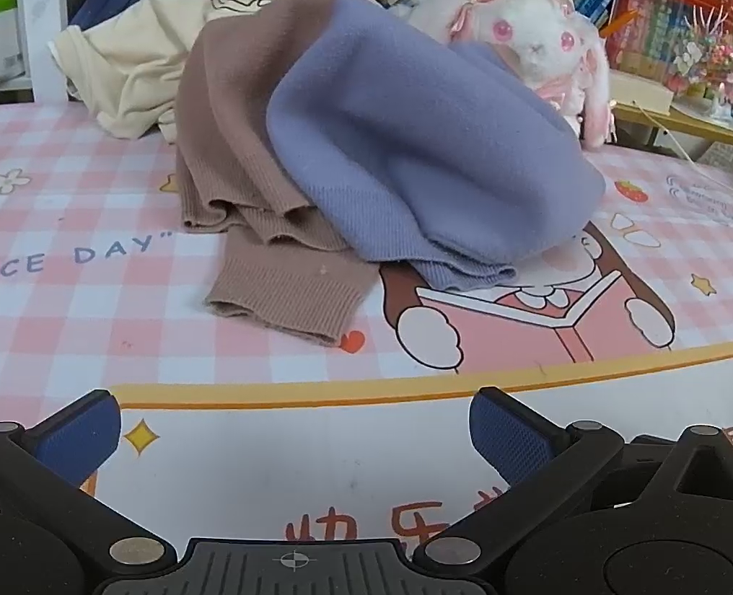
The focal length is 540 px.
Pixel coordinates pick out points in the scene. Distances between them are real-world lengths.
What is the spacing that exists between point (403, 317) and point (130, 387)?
141 mm

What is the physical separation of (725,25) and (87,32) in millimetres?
755

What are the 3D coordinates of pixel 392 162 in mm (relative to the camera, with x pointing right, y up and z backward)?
(17, 83, -327)

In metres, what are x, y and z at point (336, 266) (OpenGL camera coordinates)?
(-0.017, 0.017, -0.298)

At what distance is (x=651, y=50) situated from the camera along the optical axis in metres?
0.56

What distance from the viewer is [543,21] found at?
400 mm

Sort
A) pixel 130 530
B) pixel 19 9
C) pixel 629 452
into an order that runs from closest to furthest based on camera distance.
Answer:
pixel 130 530
pixel 629 452
pixel 19 9

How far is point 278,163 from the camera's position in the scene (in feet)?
1.00

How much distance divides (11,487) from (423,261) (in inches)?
10.29

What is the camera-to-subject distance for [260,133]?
30.3 centimetres

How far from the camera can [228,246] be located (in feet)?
0.97

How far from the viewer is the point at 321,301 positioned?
276mm

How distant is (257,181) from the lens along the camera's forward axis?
0.30m

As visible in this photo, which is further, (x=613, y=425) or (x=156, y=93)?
(x=156, y=93)

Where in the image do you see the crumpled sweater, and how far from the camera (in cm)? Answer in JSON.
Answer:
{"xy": [368, 141], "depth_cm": 32.0}

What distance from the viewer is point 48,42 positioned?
39.2 centimetres

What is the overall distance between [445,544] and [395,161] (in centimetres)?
28.7

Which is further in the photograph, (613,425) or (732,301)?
(732,301)
